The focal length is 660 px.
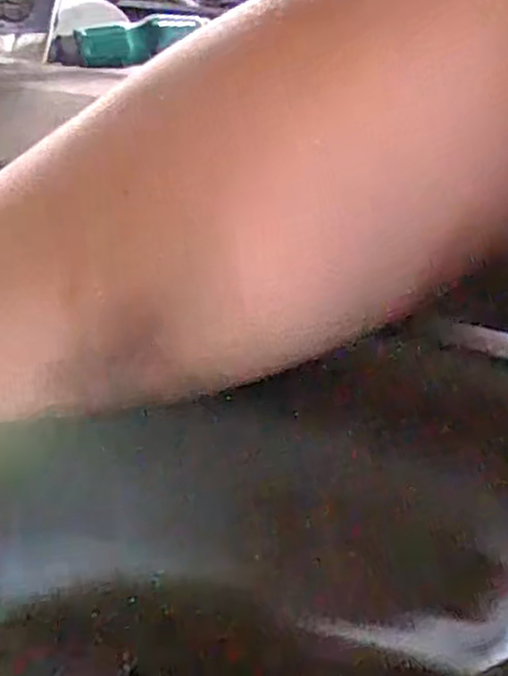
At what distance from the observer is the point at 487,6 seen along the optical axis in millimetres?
157

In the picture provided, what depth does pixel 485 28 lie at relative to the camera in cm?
15.8

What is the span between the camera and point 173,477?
8.95 inches

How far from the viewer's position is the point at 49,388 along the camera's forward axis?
174 millimetres

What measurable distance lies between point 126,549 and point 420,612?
0.335ft

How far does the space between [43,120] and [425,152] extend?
0.847ft

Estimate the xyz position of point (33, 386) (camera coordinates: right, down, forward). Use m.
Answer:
(-0.056, 0.012, 0.173)

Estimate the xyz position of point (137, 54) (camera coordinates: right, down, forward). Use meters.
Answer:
(-0.071, -0.173, 0.392)

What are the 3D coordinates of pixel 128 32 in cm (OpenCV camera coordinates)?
(-7.6, -18.5, 38.7)

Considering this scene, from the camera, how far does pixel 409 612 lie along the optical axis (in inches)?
8.49

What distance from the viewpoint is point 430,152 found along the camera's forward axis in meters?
0.162

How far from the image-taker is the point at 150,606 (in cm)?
27.3

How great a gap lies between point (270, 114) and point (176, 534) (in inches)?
5.71

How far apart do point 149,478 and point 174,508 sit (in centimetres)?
1.3

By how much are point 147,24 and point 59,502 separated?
0.289m

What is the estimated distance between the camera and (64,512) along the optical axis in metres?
0.244

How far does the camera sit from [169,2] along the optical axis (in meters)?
0.778
